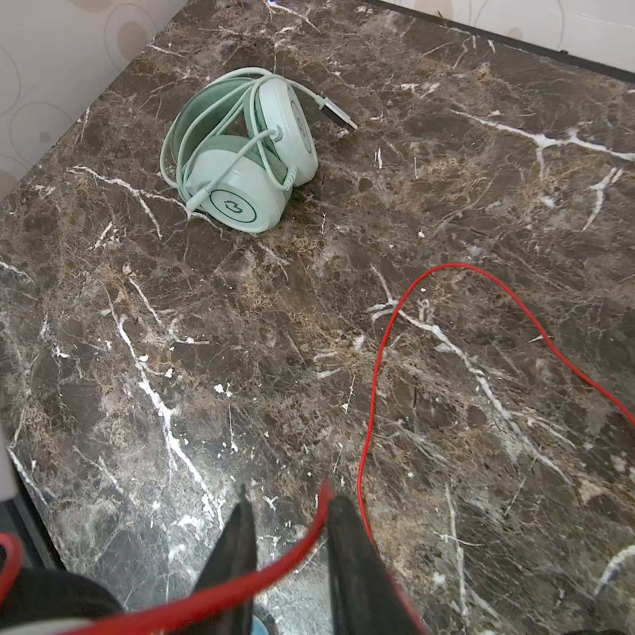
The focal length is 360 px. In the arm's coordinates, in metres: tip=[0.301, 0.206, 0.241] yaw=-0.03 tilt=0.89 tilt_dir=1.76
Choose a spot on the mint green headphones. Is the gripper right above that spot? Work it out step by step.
Mint green headphones: pixel (237, 175)
Going straight down, the gripper lands at: (359, 483)
Error right in the picture ≈ -0.083 m
Error up in the picture ≈ 0.245 m
Picture right, in the arm's axes = (cos(yaw), sin(yaw)) = (cos(-0.03), sin(-0.03)) = (1.000, -0.030)
Picture up, in the arm's axes = (-sin(yaw), cos(yaw)) = (0.030, 1.000)
Move = error right · picture right + error up · picture up = -0.083 · (1.000, -0.030) + 0.245 · (0.030, 1.000) = (-0.076, 0.247) m
Target = tip + move = (0.301, 0.206) + (-0.076, 0.247) = (0.225, 0.453) m
Distance to move = √((-0.076)² + 0.247²) = 0.258 m
Lined up (within 0.02 m)? 0.258 ≥ 0.02, so no
